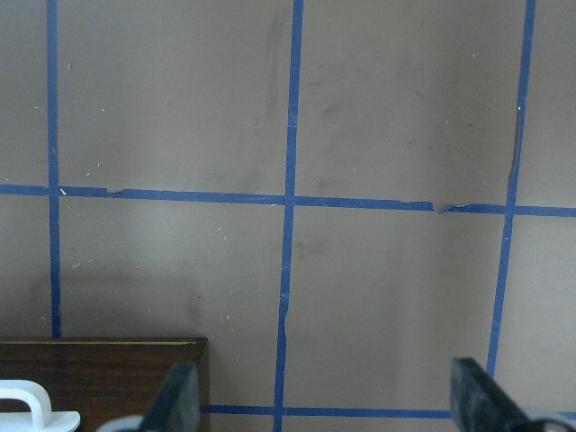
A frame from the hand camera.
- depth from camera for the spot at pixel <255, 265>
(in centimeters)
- 44.8 centimeters
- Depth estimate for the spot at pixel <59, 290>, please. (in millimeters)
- 445 millimeters
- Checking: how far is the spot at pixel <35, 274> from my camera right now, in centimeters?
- 44.2 centimeters
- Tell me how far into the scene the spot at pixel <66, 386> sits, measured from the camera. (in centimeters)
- 41.2 centimeters
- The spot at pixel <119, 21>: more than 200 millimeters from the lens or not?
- Yes
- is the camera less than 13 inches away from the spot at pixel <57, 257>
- No
